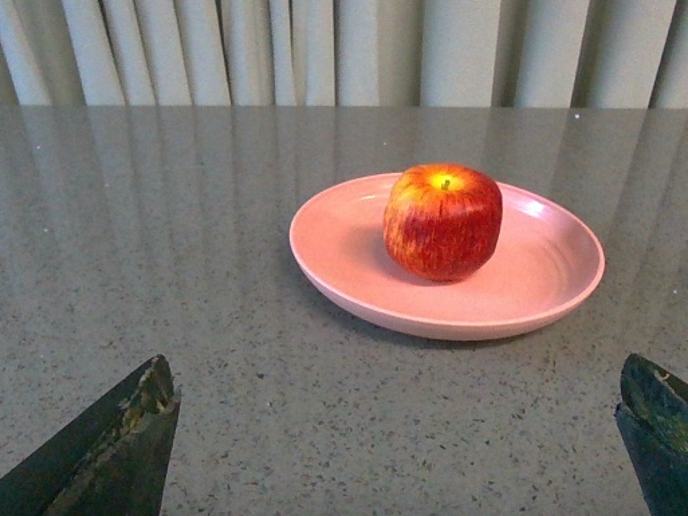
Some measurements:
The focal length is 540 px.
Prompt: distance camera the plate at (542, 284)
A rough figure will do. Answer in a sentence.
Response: The plate at (542, 284) lies at roughly 33 centimeters from the camera.

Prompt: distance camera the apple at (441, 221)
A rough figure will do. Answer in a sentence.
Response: The apple at (441, 221) lies at roughly 29 centimeters from the camera.

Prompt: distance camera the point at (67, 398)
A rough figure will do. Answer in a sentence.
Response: The point at (67, 398) lies at roughly 25 centimeters from the camera.

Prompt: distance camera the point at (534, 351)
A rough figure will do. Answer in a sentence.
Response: The point at (534, 351) lies at roughly 29 centimeters from the camera.

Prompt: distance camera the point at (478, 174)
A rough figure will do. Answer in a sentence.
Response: The point at (478, 174) lies at roughly 32 centimeters from the camera.

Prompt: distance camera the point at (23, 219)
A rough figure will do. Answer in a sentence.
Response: The point at (23, 219) lies at roughly 42 centimeters from the camera.

